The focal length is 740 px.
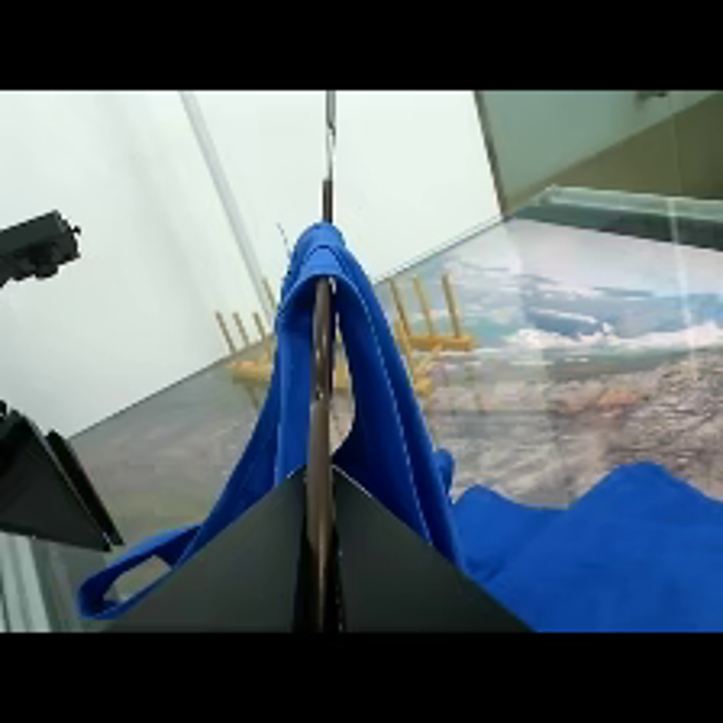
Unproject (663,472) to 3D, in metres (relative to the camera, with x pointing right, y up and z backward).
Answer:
(0.292, -0.060, -0.618)

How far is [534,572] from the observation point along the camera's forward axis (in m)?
0.573

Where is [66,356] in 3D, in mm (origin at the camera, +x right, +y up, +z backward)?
(-405, 72, -1220)

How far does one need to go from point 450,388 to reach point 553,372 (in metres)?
0.120

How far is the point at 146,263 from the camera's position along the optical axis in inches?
48.65

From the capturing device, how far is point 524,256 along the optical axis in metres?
1.197

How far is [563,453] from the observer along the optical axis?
725 mm

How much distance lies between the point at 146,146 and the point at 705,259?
83.3 centimetres

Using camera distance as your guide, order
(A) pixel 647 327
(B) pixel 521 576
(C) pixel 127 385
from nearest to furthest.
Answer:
(B) pixel 521 576
(A) pixel 647 327
(C) pixel 127 385

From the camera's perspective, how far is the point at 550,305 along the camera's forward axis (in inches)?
39.85

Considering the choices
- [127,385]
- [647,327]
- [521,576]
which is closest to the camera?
[521,576]

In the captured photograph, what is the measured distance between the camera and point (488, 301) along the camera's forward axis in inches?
42.62

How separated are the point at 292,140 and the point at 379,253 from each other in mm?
268

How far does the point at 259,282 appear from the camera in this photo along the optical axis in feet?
4.309

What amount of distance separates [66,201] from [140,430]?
0.383m

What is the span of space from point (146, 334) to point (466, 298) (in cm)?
53.3

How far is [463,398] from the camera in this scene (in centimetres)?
87.0

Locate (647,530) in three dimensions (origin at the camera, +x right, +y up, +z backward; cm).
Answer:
(25.9, -10.1, -57.5)

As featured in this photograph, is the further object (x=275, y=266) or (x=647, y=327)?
(x=275, y=266)

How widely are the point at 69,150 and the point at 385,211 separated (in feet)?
1.861

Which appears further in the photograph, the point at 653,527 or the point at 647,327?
the point at 647,327

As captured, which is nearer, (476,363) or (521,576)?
(521,576)

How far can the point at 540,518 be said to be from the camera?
2.055 feet
